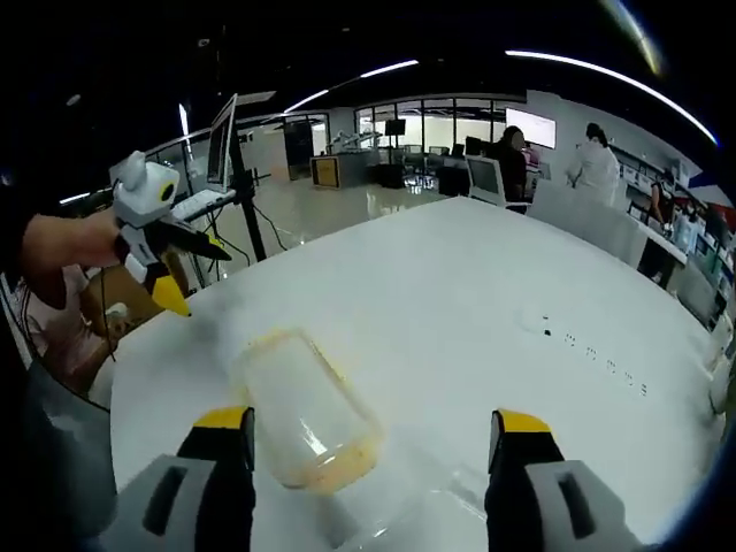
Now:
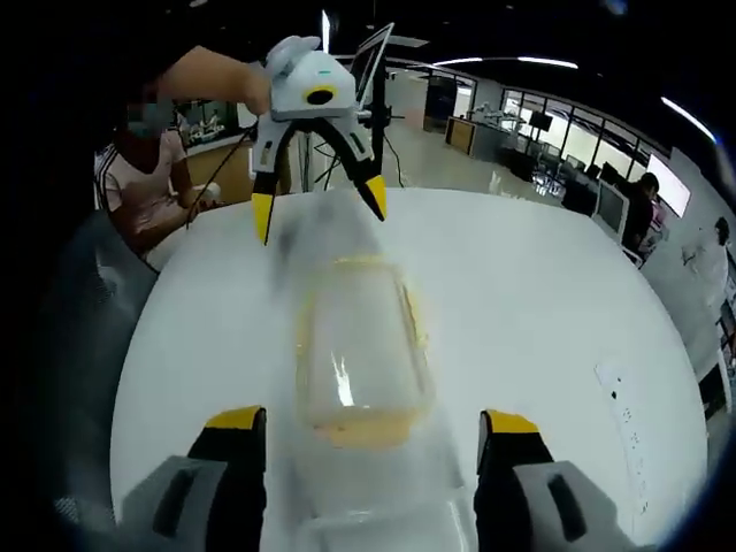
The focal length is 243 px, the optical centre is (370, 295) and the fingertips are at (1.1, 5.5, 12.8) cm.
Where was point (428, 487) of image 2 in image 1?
[418, 484]
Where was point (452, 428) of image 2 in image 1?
[410, 434]
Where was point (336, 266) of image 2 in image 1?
[250, 349]
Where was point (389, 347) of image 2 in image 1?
[322, 396]
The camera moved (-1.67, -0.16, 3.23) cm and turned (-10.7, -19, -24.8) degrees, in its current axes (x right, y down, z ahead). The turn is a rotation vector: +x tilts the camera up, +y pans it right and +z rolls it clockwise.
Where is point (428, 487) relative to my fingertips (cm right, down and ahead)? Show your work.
In image 1: (418, 484)
Lens distortion: too large to triangulate
Depth by eye ≈ 13.4 cm
Right of the camera ≈ 4.3 cm
Down from the camera ≈ 14.1 cm
Offset = (right, down, depth) - fingertips = (4.3, 14.1, 13.4) - (1.1, 5.5, 12.8) = (3.2, 8.6, 0.6) cm
Between the fingers? no
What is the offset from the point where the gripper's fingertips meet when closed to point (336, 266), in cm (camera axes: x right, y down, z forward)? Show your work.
In image 1: (250, 349)
Lens distortion: small
Corrected for the turn = (250, 349) rotated by (10.7, 19, 24.8) degrees = (337, 268)
Shift in y = 268 - 266 = 2 px, too small to triangulate
Depth by eye ≈ 29.3 cm
Right of the camera = (x - centre x) × depth / focal length = (336 - 370) × 29.3 / 243 = -4.1 cm
Down from the camera = (y - centre y) × depth / focal length = (266 - 295) × 29.3 / 243 = -3.5 cm
Offset = (right, down, depth) - fingertips = (-4.1, -3.5, 29.3) - (1.1, 5.5, 12.8) = (-5.2, -9.0, 16.5) cm
Between the fingers? no
